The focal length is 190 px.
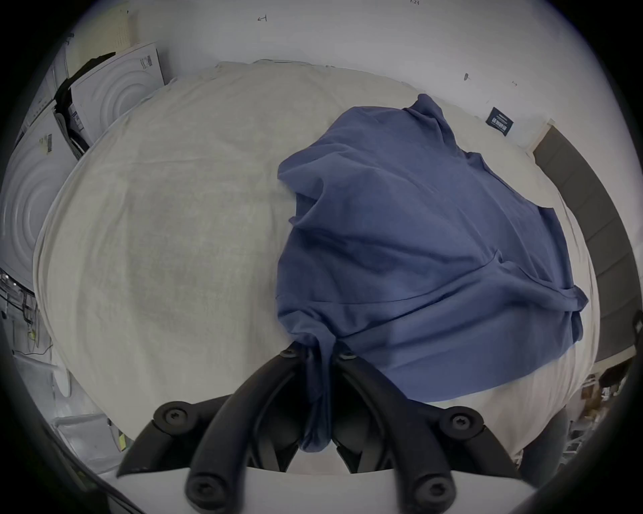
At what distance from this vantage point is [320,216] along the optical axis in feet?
0.435

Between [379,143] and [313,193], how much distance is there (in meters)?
0.116

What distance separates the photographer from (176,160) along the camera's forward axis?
0.173 meters

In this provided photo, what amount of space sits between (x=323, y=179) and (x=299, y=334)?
0.359 ft

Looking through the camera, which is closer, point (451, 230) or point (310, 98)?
point (451, 230)

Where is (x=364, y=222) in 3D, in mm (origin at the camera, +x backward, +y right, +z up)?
(-129, 29, 25)

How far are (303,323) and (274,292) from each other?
0.030m

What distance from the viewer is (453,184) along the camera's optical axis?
18.5 centimetres

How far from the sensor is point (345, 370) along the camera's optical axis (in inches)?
2.84

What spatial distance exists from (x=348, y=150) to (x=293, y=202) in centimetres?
7.8

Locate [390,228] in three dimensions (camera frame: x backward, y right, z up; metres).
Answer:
(-0.129, 0.049, 0.021)

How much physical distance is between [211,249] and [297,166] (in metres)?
0.102

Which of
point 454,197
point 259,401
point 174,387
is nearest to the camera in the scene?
point 259,401

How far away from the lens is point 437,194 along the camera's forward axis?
0.167m

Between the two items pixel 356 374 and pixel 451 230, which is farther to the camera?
pixel 451 230

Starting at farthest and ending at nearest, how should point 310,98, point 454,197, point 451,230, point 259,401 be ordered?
point 310,98, point 454,197, point 451,230, point 259,401

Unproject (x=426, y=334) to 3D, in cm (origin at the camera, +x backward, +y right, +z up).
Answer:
(-11.8, 7.6, -5.6)

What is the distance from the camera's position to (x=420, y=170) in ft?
0.597

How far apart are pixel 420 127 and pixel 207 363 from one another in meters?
0.373

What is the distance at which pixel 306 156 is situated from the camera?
16.3 centimetres

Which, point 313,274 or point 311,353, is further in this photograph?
point 313,274

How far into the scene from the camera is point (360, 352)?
0.374ft

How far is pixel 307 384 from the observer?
81mm
